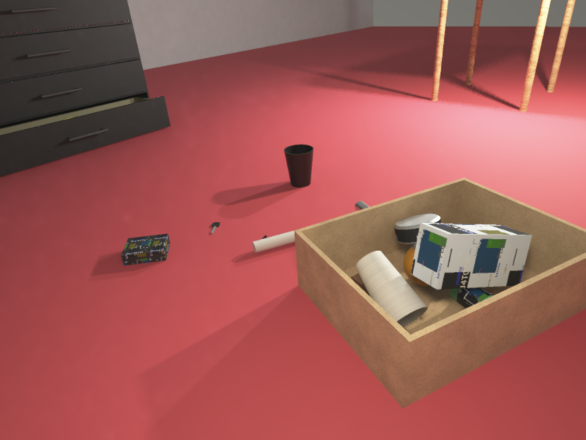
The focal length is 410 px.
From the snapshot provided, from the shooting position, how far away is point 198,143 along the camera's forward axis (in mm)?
1567

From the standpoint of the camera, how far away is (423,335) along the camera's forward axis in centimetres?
48.7

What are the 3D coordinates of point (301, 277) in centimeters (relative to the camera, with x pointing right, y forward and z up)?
(1.5, 75.0, -10.5)

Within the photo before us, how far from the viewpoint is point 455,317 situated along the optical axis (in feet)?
1.674

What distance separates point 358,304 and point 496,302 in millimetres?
177

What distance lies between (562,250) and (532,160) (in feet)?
2.027

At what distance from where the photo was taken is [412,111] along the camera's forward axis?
69.49 inches

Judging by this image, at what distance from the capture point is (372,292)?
645 mm

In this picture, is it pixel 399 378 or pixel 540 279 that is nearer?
pixel 399 378

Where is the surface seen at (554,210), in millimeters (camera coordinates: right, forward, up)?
(610, 959, 23)

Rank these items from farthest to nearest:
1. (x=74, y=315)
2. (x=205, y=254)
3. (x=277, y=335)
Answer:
(x=205, y=254)
(x=74, y=315)
(x=277, y=335)

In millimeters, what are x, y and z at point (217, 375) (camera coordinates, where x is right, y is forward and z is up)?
(-110, 605, -228)

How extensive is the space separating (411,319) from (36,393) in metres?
0.573

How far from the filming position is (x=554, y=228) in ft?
2.305

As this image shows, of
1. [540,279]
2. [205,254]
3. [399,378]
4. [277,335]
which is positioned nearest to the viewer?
[399,378]

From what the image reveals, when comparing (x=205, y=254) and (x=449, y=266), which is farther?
(x=205, y=254)

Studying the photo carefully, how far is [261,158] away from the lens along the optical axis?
54.49 inches

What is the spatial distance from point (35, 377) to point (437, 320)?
0.631 meters

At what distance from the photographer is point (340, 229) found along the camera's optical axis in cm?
75.5

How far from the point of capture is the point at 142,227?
101.3 cm

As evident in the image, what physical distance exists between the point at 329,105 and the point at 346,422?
163.0 cm

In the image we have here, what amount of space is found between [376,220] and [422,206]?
0.114 m

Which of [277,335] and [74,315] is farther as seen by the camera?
[74,315]
